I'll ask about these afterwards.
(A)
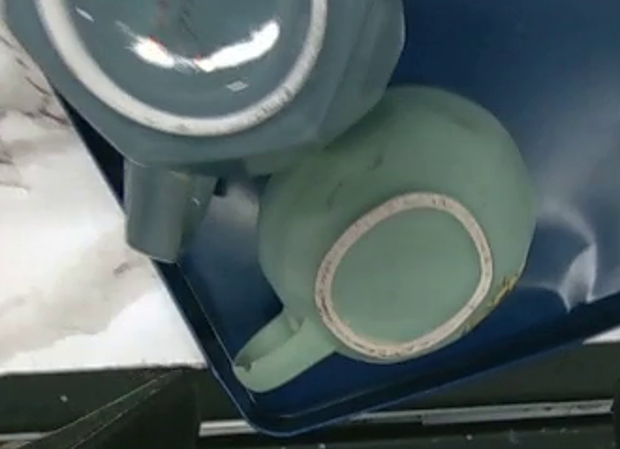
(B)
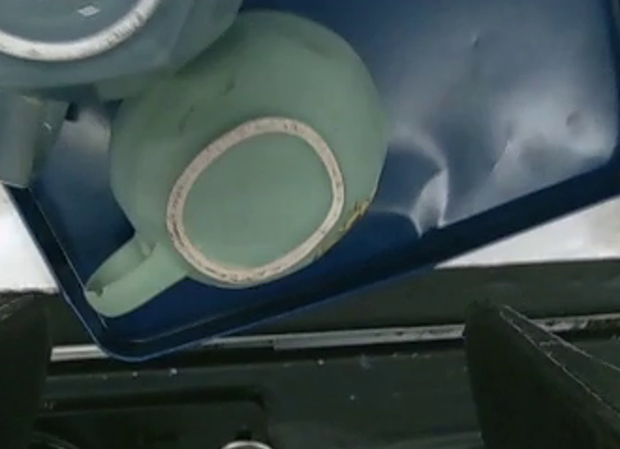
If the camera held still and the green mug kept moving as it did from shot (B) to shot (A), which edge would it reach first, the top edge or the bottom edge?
the bottom edge
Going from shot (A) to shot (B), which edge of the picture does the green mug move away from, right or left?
right
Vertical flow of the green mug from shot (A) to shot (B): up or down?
up
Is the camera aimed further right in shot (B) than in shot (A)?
yes
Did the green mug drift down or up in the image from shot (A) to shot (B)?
up
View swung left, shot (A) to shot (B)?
no
